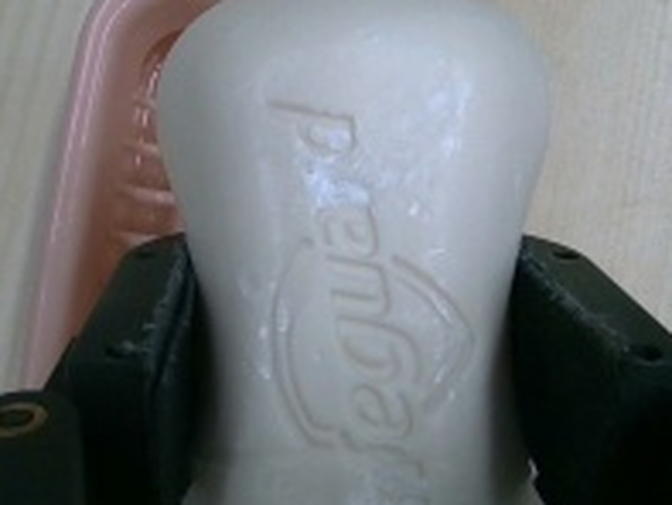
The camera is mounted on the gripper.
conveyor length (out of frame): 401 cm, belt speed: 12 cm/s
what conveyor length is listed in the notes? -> 401 cm
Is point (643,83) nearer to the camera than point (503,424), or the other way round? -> Point (503,424)
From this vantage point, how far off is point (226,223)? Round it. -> Roughly 8 cm
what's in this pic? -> A white bar of soap with embossed lettering sits between two black gripper jaws, with a pink dish behind it on a pale surface.
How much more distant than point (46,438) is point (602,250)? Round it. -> Roughly 11 cm
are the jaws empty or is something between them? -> There is a white bar of soap between the jaws.
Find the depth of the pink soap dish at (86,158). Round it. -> Roughly 14 cm
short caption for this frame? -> White soap bar between gripper jaws
